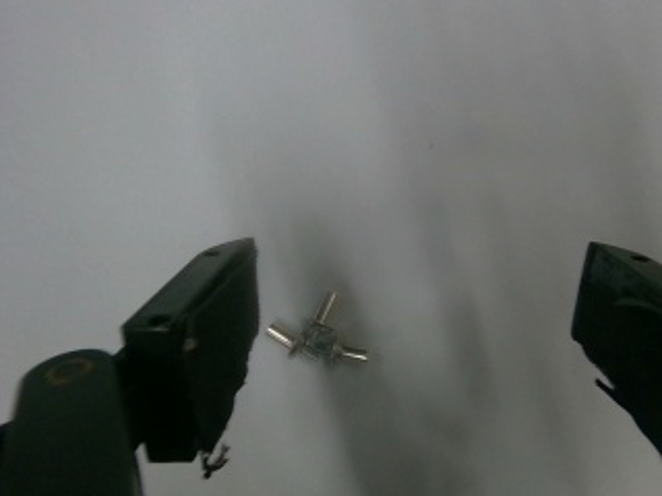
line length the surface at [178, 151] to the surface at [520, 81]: 0.11 m
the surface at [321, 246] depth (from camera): 0.14 m
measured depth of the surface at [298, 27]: 0.13 m
